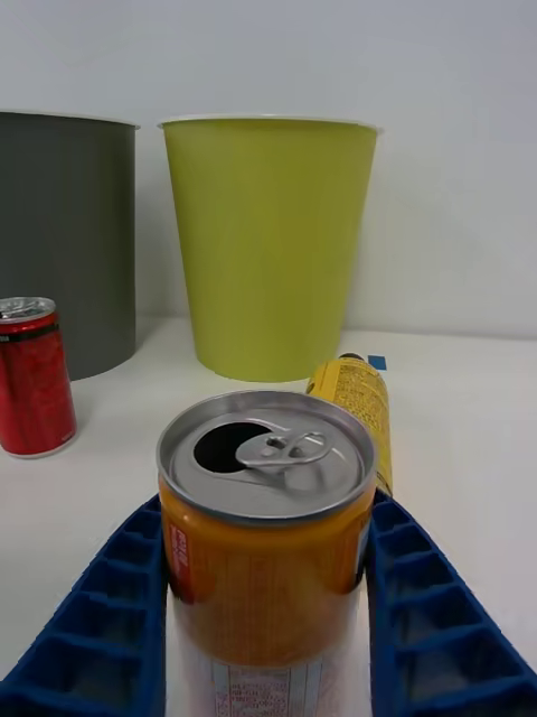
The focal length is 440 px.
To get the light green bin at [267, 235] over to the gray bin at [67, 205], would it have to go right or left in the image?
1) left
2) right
1)
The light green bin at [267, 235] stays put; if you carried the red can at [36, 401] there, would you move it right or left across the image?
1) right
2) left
1)
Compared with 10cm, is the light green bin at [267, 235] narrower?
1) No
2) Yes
1)
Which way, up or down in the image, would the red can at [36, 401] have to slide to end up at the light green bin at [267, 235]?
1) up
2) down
1)
